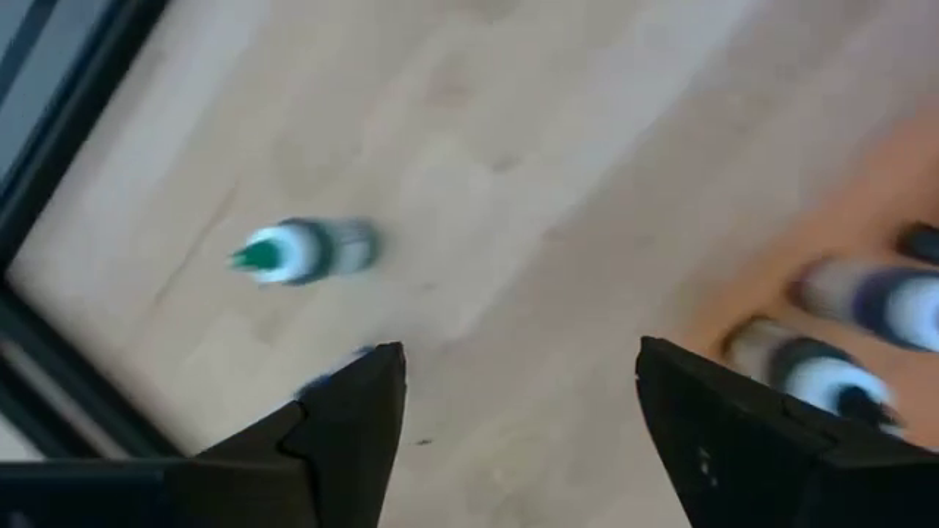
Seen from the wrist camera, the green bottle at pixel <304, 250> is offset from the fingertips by 9.3 cm left.
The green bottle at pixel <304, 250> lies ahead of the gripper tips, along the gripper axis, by 12.5 cm.
